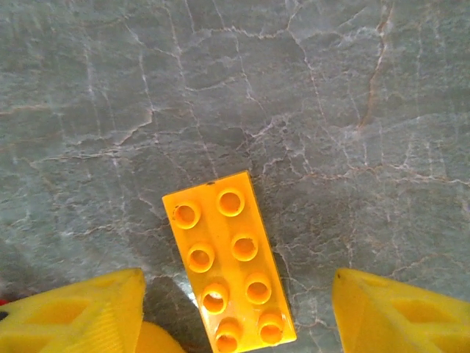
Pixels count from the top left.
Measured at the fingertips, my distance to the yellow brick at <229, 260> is 0.9 cm.
